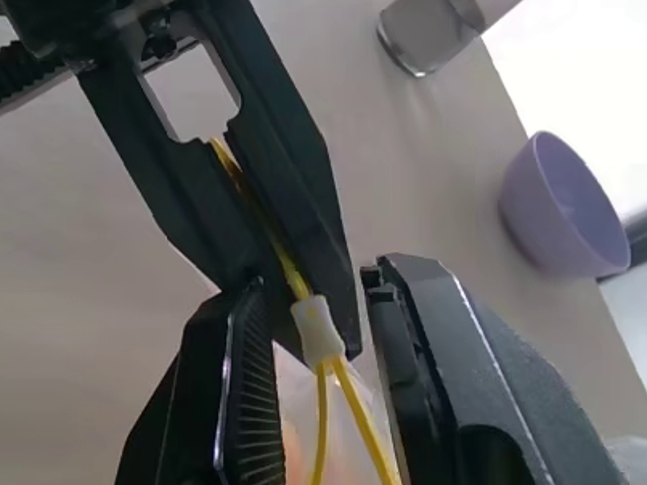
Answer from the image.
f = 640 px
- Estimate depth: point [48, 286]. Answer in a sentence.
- Point [48, 286] sits 215 millimeters from the camera.
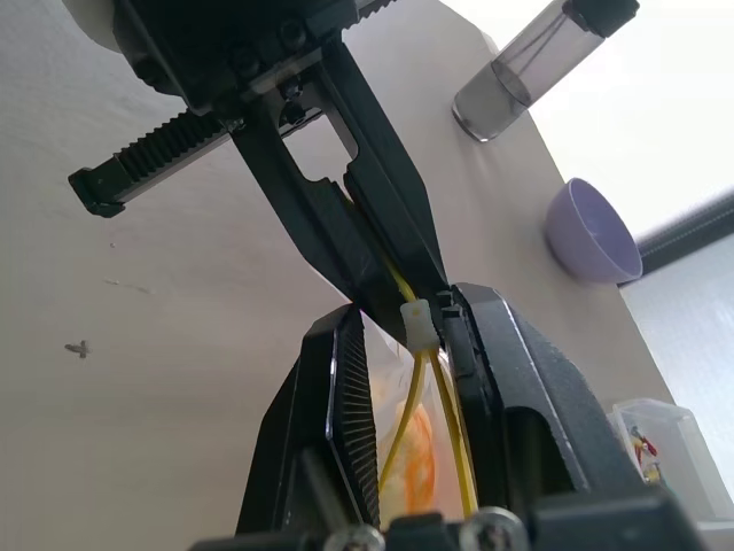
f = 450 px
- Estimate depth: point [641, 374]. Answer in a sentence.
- Point [641, 374] sits 520 millimeters from the camera.
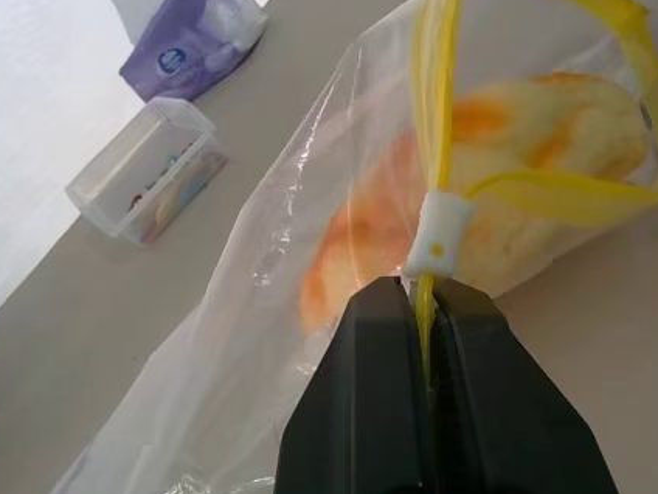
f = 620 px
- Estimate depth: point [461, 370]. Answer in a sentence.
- Point [461, 370] sits 70 millimeters from the camera.
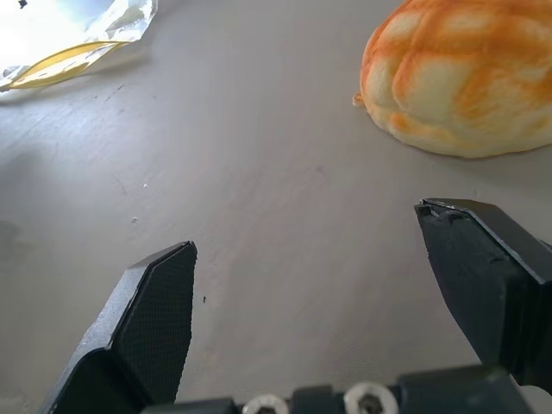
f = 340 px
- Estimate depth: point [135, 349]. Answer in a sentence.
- Point [135, 349] sits 65 millimeters from the camera.
